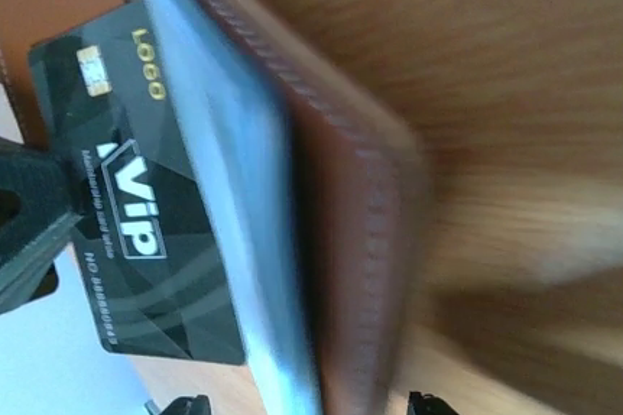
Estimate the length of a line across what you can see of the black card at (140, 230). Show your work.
Physical span ≈ 8.5 cm
Edge pixels: (81, 26), (178, 358)
Span in pixels = sqrt((178 - 81)^2 + (358 - 26)^2) = 346 px
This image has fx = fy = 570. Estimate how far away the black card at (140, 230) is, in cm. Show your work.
Distance from the camera = focal length * physical span / span in pixels = 570 * 8.5 / 346 = 14.0 cm
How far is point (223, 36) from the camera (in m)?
0.084
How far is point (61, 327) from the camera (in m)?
0.640
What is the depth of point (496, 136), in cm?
6.9
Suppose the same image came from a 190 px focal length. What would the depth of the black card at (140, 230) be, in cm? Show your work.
Distance from the camera = focal length * physical span / span in pixels = 190 * 8.5 / 346 = 4.7 cm
